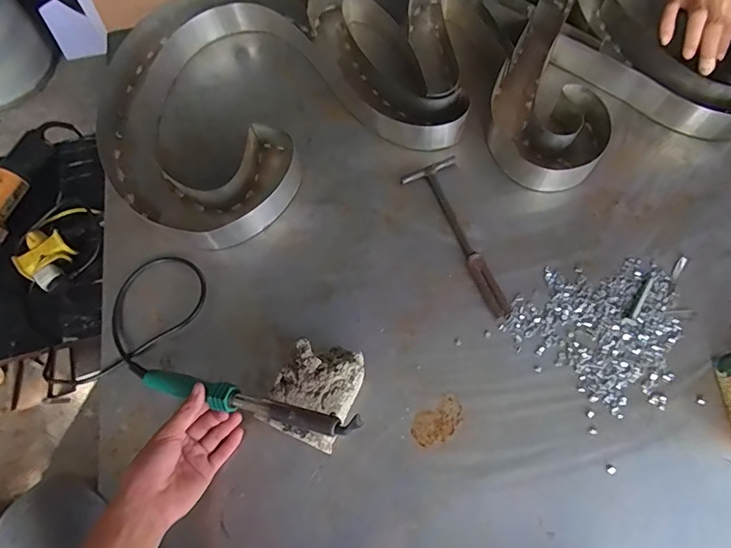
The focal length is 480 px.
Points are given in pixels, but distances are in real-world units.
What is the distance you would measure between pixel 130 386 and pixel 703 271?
702 mm

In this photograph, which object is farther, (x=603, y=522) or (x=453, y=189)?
(x=453, y=189)

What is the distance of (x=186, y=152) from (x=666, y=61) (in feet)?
2.24

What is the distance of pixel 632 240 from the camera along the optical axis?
0.60 metres

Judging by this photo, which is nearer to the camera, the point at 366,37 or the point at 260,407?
the point at 260,407

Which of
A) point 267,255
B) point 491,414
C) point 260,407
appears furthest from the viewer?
point 267,255

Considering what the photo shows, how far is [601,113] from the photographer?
625 mm

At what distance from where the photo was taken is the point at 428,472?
525 mm

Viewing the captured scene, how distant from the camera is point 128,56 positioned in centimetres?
72.6

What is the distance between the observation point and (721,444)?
522mm

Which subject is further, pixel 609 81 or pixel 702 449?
pixel 609 81

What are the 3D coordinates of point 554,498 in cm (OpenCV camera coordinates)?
(19.6, 23.2, 50.8)

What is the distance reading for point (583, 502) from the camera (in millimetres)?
506

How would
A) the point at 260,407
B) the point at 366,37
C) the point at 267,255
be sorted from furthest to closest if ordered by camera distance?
the point at 366,37 > the point at 267,255 > the point at 260,407

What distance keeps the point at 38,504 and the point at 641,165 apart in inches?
32.29

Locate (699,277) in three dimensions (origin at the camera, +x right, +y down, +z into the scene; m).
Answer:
(0.406, 0.004, 0.582)

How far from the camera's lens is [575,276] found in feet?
1.93

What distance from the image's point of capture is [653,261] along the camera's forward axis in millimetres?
590

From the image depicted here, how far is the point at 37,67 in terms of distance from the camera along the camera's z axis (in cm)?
171.8

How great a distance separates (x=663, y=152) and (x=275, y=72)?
57.0 cm

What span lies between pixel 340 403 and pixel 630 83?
592mm

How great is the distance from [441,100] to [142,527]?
1.916 feet

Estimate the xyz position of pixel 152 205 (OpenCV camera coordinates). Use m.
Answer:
(-0.291, -0.095, 0.658)
